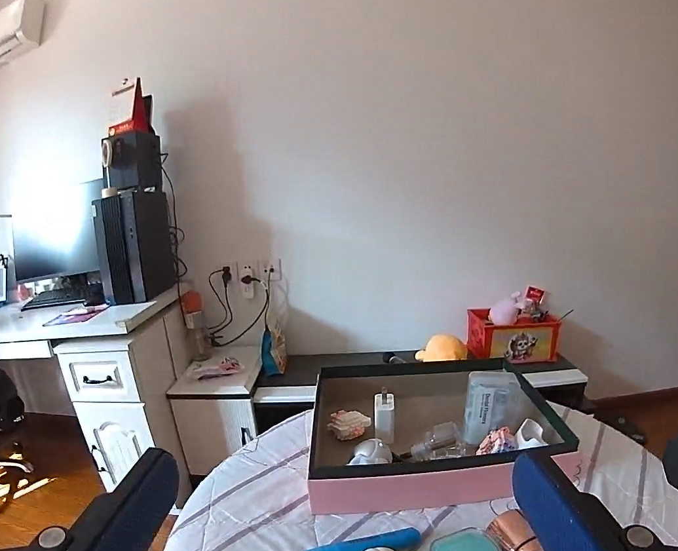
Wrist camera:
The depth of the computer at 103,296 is 4ft.
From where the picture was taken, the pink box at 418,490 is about 1ft away.
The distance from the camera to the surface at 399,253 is 5ft.
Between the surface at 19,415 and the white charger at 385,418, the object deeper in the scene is the surface at 19,415.
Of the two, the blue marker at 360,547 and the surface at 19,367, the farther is the surface at 19,367.
